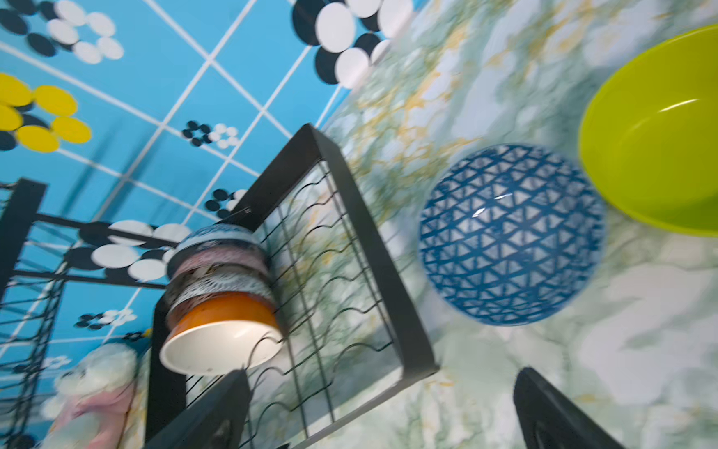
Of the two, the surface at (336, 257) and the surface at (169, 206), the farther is the surface at (169, 206).
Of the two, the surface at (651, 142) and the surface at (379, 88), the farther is the surface at (379, 88).
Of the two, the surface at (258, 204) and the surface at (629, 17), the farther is the surface at (258, 204).
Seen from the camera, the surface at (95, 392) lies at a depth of 55.2 cm.
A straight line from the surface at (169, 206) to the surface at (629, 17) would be 61.5 cm long.
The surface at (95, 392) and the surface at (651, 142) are 87.4 cm apart.
